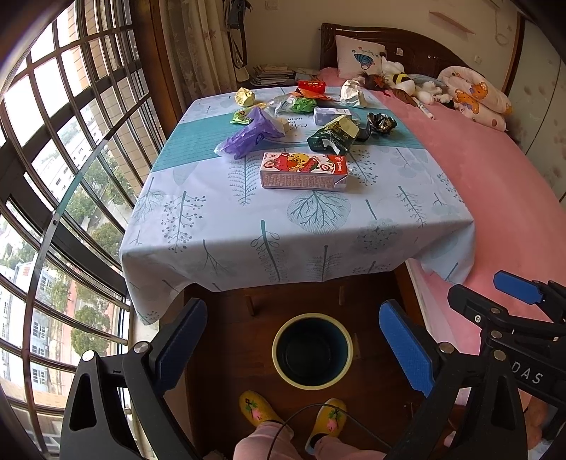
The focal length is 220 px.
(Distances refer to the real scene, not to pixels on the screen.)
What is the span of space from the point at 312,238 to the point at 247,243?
0.277ft

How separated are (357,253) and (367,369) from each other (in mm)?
654

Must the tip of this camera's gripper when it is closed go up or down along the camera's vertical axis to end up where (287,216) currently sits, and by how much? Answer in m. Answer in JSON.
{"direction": "up", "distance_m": 0.069}

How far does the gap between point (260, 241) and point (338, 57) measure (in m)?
1.517

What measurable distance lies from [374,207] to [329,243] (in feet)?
0.290

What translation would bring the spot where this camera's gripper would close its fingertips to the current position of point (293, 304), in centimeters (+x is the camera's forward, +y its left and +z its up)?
(75.1, -0.8, -22.7)

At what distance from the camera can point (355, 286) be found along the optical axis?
3.018ft

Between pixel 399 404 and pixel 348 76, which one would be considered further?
pixel 348 76

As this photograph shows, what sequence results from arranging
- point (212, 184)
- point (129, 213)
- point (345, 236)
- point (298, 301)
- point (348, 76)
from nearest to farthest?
1. point (345, 236)
2. point (212, 184)
3. point (129, 213)
4. point (298, 301)
5. point (348, 76)

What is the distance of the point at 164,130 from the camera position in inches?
33.38

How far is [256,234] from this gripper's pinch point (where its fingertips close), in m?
0.160

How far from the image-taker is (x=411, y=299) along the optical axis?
669 mm

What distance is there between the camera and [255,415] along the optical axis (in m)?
0.593

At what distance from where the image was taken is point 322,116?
0.436 m

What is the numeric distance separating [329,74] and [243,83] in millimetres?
569

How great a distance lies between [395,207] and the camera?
11.83 inches

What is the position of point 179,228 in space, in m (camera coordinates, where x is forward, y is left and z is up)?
(0.286, 0.162, 0.019)

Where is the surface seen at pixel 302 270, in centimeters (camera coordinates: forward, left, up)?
(35.2, -1.7, -4.6)

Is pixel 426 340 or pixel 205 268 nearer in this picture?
pixel 426 340

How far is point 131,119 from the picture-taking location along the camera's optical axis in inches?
23.19

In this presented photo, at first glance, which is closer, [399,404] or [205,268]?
[205,268]

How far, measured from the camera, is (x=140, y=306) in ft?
1.123

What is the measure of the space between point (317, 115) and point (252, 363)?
2.780 feet

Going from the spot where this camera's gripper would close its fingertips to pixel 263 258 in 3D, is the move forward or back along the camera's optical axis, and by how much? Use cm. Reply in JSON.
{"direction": "forward", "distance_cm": 17.6}

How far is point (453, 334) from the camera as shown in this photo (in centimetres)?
40.6

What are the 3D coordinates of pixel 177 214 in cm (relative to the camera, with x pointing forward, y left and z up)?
(30.1, 17.4, 4.2)

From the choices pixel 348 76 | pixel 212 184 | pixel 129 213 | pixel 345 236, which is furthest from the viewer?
pixel 348 76
